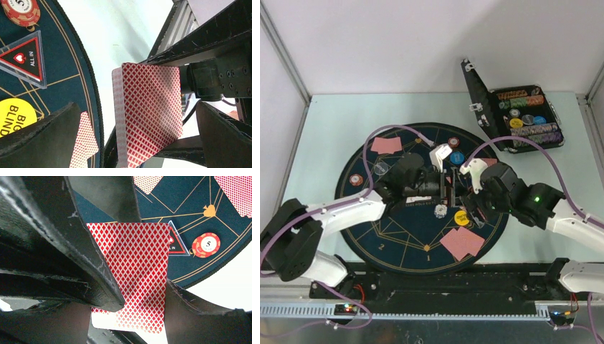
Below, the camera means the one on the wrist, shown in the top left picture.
What's the sideways correction so the jaws line up with the yellow disc near column 9, row 117?
A: right 13.5 centimetres
B: left 13.5 centimetres
B
Compute the lateral displacement of the red chip near column 20, row 5 from the center of the fingertips.
A: right 13.6 centimetres
B: left 13.6 centimetres
B
